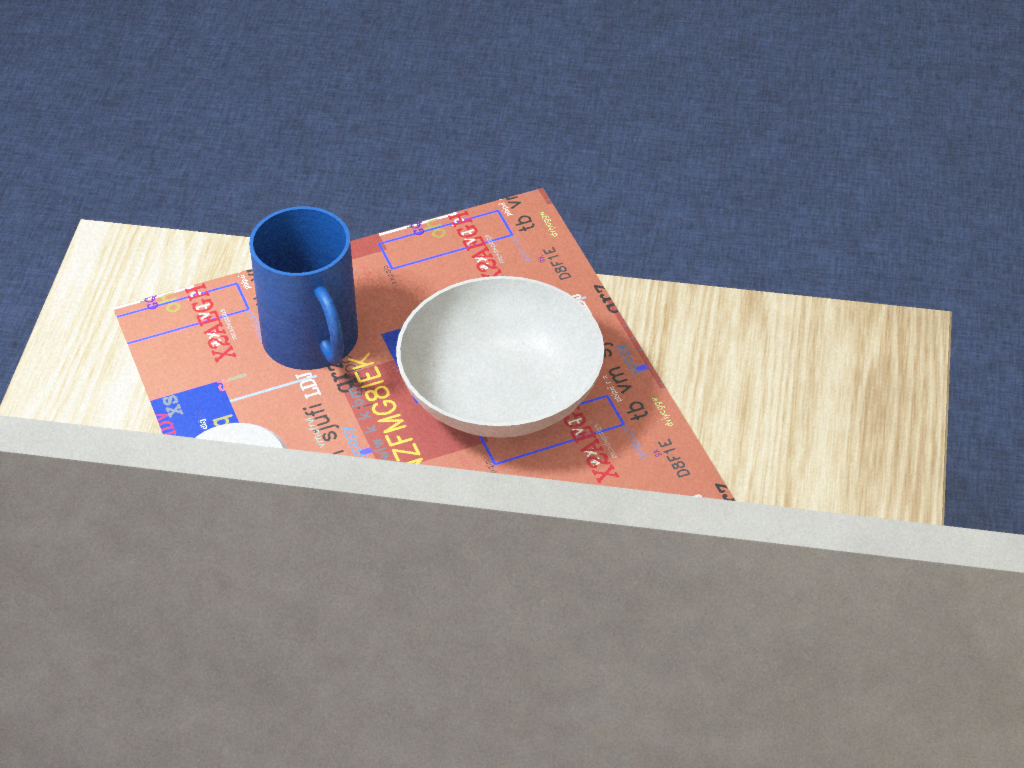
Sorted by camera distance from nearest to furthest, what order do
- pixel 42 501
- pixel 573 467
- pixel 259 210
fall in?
pixel 42 501, pixel 573 467, pixel 259 210

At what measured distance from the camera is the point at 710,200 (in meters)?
2.893

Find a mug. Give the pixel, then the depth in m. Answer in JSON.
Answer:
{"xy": [305, 302], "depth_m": 1.736}

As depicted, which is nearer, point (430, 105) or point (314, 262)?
point (314, 262)

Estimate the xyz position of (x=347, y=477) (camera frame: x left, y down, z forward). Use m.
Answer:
(0.070, 0.040, 0.938)

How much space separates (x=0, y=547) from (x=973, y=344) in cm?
188.9

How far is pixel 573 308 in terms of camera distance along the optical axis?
177.5 cm

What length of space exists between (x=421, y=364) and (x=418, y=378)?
1.7 cm

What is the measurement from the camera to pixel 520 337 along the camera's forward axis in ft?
5.905

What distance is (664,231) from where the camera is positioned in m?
2.853

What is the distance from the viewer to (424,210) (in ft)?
9.465

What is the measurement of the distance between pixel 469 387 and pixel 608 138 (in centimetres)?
126.4

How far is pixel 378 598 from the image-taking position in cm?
98.4

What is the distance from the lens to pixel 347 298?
1763 millimetres

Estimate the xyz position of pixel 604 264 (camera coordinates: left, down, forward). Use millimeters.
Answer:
(-118, -152, 2813)

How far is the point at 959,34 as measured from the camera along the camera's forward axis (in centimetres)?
312.5

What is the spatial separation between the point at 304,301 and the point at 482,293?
152 millimetres

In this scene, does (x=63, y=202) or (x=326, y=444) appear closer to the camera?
(x=326, y=444)
